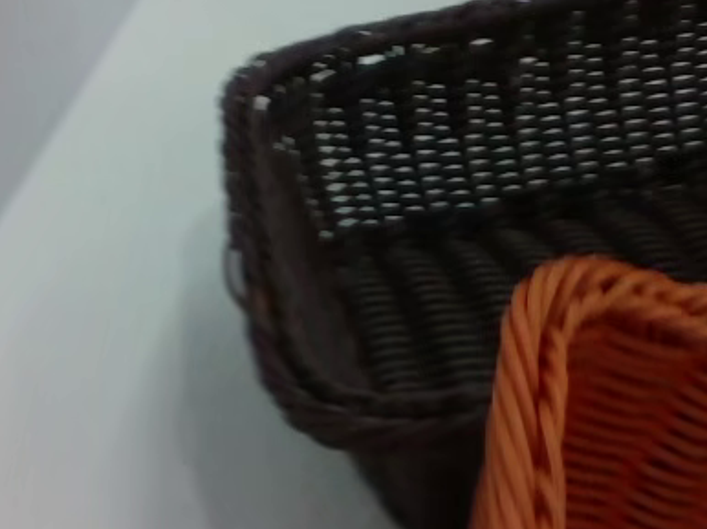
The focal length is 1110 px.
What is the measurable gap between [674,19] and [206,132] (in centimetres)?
25.0

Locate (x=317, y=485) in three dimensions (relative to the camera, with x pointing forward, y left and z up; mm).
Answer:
(451, 14, -89)

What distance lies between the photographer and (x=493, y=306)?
0.493m

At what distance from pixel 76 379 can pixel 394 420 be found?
20.2 cm

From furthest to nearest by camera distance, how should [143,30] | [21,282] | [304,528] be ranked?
[143,30], [21,282], [304,528]

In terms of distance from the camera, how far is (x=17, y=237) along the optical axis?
0.565m

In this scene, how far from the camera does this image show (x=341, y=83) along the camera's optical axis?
1.657 ft

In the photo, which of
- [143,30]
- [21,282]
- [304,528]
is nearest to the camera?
[304,528]

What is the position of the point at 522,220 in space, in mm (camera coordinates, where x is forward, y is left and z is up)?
(534, -80, 21)

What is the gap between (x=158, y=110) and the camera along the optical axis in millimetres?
630

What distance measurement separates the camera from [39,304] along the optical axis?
0.533m

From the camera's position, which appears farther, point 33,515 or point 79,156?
point 79,156

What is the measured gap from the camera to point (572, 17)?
1.659 feet

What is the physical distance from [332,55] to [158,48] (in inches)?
8.26

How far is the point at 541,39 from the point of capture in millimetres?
508

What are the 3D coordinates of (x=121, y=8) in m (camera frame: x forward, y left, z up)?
(0.691, 0.145, 0.161)

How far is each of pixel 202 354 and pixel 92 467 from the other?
0.071m

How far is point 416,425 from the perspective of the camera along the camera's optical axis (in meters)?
0.348

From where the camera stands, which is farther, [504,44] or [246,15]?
[246,15]

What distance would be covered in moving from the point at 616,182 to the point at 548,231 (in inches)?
1.67

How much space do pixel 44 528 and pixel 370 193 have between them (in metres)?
0.208

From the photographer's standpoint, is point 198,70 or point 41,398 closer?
point 41,398

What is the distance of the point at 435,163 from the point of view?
0.523 meters
